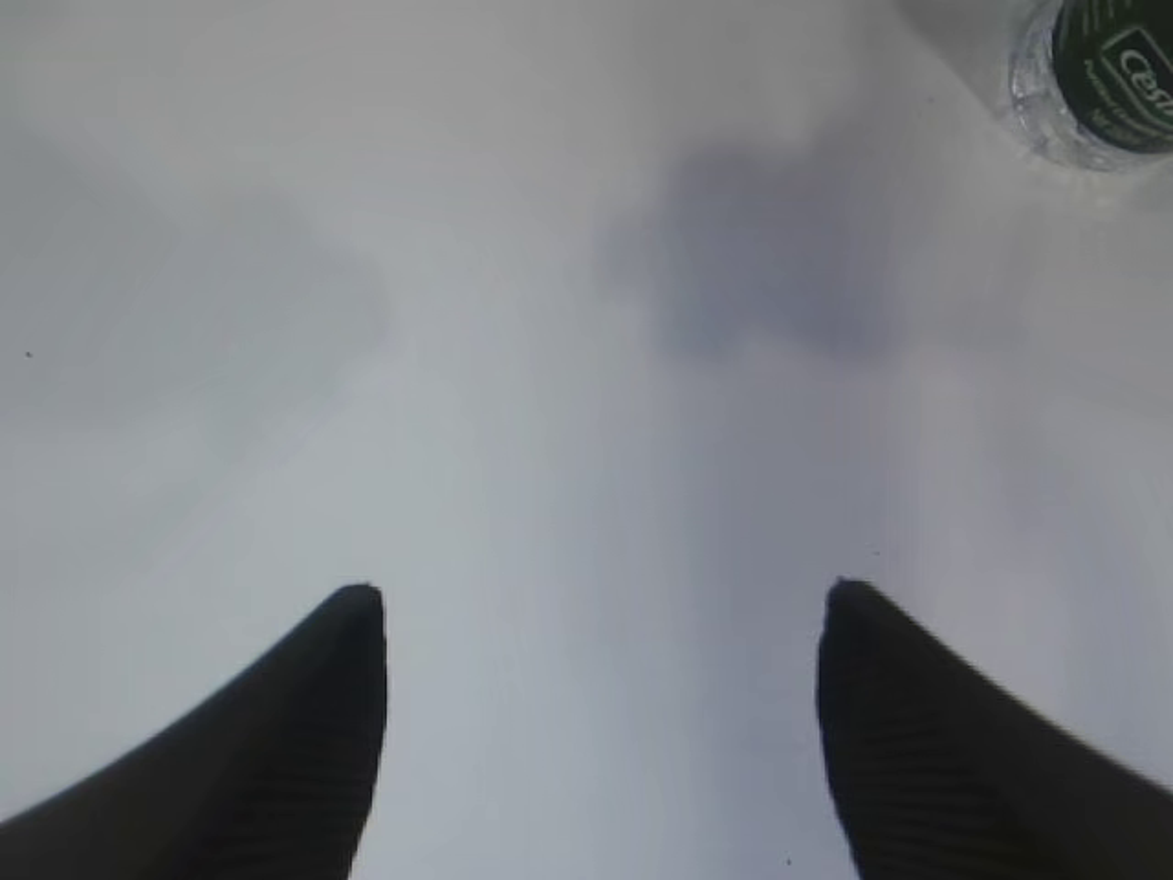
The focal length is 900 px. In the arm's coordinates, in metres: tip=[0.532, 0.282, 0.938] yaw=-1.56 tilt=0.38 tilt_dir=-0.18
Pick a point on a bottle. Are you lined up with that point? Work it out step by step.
Bottle: pixel (1093, 59)
Where the gripper would land: (558, 513)
Offset right in the picture ≈ 0.143 m
Offset up in the picture ≈ 0.128 m
Picture right, in the arm's axes = (cos(yaw), sin(yaw)) = (cos(-1.56), sin(-1.56)) = (0.011, -1.000)
Picture up, in the arm's axes = (-sin(yaw), cos(yaw)) = (1.000, 0.011)
Move = offset right · picture right + offset up · picture up = 0.143 · (0.011, -1.000) + 0.128 · (1.000, 0.011) = (0.130, -0.142) m
Target = tip + move = (0.532, 0.282) + (0.130, -0.142) = (0.662, 0.140) m
Length of the move = √(0.130² + (-0.142)²) = 0.193 m
Lined up (within 0.02 m)? 0.193 ≥ 0.02, so no
